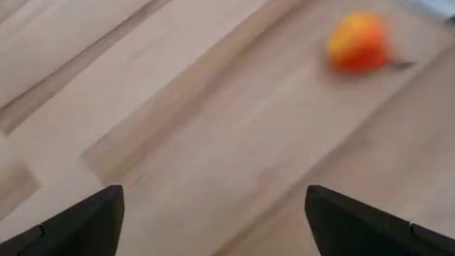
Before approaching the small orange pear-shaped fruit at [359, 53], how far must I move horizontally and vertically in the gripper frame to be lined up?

3 inches right, 2 inches up

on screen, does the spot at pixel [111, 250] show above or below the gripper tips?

below

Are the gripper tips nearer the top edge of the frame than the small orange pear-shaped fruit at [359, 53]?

no

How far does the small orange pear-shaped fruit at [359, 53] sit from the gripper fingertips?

5 inches

